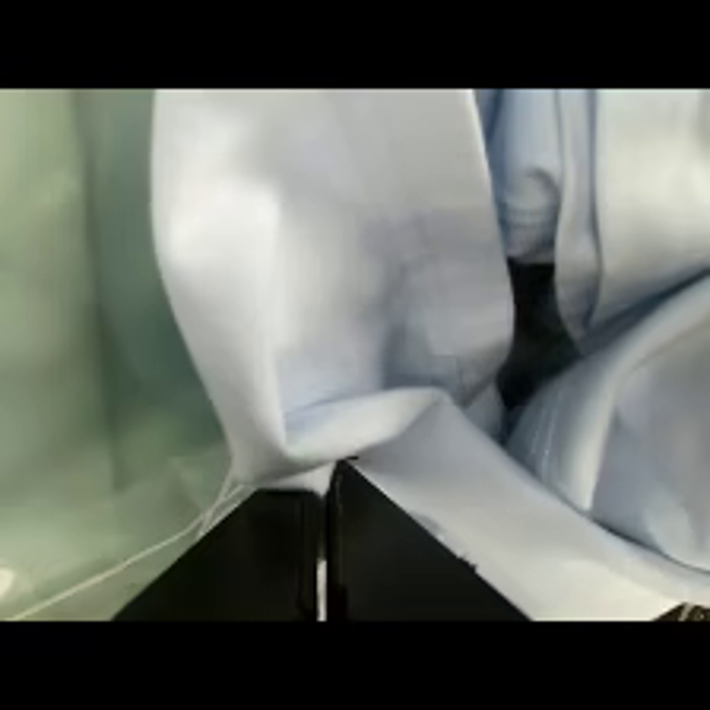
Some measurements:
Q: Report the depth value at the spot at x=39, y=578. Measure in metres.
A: 0.150
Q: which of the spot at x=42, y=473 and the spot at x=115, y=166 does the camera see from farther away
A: spot at x=42, y=473
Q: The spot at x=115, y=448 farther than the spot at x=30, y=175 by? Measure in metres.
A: 0.033
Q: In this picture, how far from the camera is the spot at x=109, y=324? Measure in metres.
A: 0.132
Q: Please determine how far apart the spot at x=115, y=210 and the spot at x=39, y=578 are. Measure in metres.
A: 0.076
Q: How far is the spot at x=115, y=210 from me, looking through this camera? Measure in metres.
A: 0.122
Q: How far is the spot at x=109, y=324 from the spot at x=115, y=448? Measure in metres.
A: 0.027
